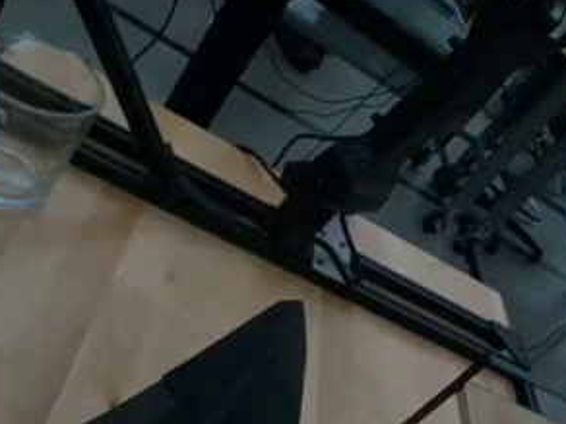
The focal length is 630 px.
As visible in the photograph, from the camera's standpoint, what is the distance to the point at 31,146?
0.555 m

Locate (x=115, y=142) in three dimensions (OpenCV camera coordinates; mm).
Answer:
(-173, -73, 702)

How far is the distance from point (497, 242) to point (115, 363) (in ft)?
8.975

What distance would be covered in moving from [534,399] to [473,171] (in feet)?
6.766

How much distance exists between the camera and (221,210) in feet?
2.341

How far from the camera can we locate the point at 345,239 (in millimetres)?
783

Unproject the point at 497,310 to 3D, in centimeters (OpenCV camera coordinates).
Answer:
(32.1, 14.9, 90.9)

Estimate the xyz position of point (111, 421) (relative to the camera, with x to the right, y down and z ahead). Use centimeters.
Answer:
(-1.7, 2.2, 6.8)

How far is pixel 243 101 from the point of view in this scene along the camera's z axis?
2637 mm

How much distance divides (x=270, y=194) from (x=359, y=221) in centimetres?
14.9

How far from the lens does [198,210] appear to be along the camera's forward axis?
0.692m

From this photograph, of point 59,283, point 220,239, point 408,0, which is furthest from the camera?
point 408,0

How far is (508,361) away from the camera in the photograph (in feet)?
2.634

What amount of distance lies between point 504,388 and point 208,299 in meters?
0.412

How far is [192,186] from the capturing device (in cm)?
71.0

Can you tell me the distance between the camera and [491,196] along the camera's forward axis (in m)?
2.799

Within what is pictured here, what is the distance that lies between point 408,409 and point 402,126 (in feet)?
0.990

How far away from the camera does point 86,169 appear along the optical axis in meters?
0.674

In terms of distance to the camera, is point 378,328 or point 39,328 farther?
point 378,328

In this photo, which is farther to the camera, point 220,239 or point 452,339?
point 452,339

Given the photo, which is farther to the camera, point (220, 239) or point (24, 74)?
point (220, 239)

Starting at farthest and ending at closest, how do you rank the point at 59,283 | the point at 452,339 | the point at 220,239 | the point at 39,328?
1. the point at 452,339
2. the point at 220,239
3. the point at 59,283
4. the point at 39,328

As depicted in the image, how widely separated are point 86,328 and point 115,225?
0.131 meters
